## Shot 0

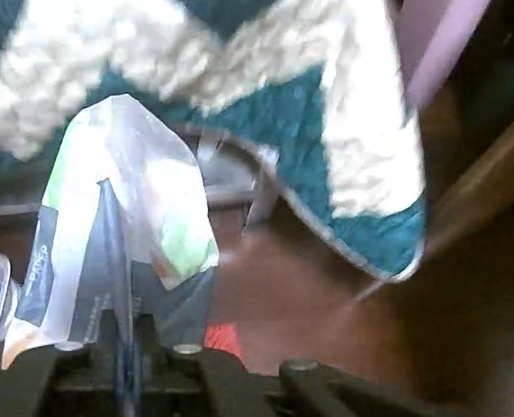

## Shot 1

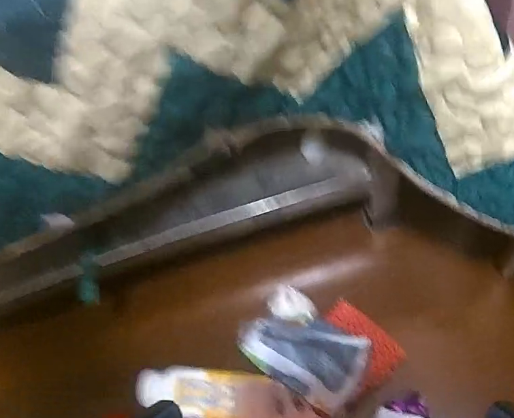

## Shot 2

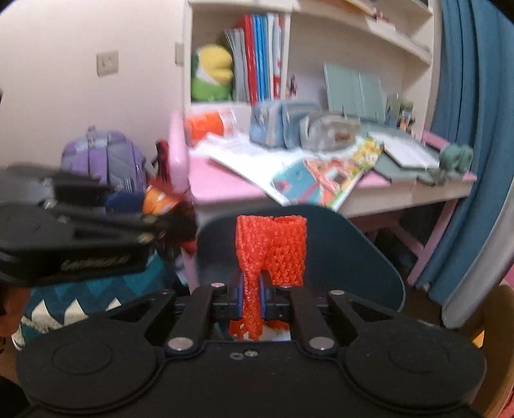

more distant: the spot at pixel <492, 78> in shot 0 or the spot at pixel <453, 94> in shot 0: the spot at pixel <453, 94> in shot 0
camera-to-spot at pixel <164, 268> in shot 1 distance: 559mm
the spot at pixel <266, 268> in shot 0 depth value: 572mm
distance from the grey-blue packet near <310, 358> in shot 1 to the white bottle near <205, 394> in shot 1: 102mm
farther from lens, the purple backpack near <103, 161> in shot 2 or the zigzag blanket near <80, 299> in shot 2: the purple backpack
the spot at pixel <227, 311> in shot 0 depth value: 548mm
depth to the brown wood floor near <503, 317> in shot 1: 447mm
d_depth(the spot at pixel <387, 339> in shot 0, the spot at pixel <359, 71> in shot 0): 245mm
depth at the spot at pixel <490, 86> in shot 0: 582mm
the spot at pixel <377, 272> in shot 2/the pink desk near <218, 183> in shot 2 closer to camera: the spot at pixel <377, 272> in shot 2
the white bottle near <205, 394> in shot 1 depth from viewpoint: 431mm
